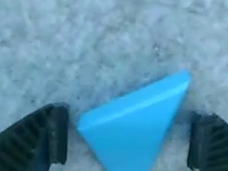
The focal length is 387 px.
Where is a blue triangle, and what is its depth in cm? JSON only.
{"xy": [136, 129], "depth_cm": 10.9}
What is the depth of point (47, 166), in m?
0.109
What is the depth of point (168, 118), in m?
0.107
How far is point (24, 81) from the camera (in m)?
0.111
